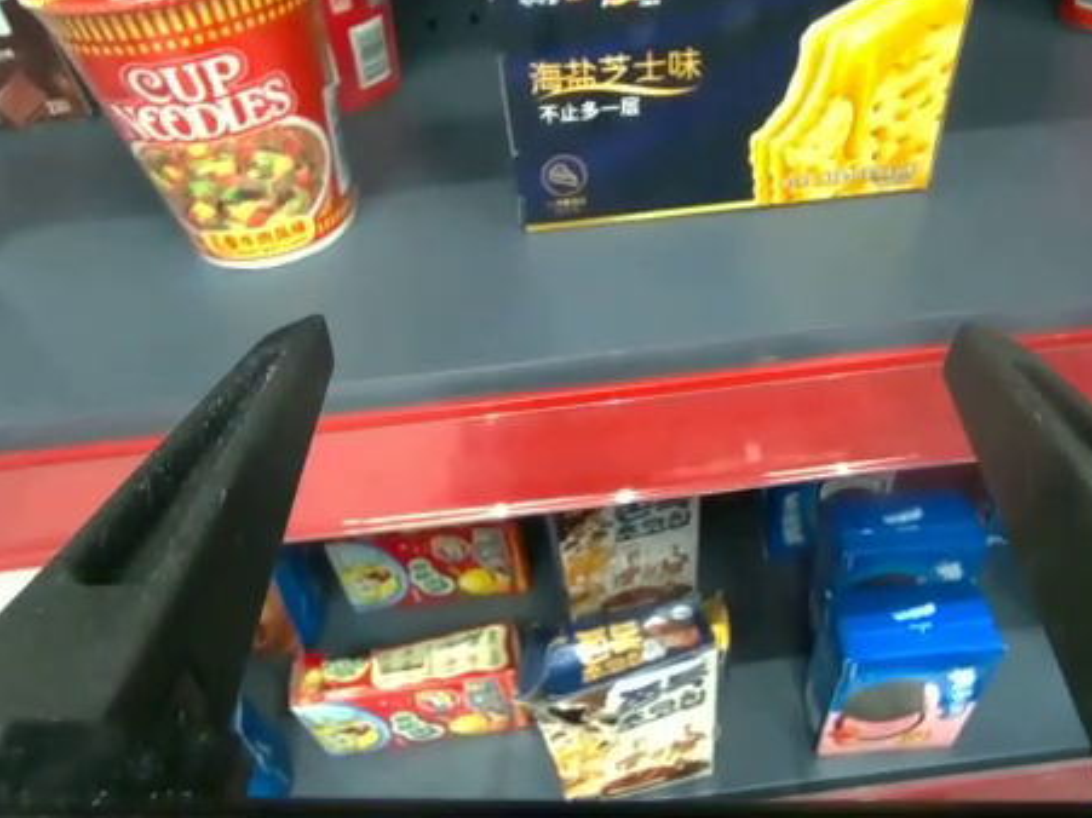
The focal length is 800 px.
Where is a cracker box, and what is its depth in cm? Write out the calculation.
Location: (730, 76)
Endpoints: (504, 89), (950, 89)
Size in the image = 950 - 504 = 446 px
Real size ≈ 16.1 cm
Distance from the camera = focal length * real size / size in the image = 800 * 16.1 / 446 = 28.9 cm
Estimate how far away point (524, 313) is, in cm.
26.8
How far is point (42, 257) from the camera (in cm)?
31.7
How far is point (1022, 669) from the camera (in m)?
0.560
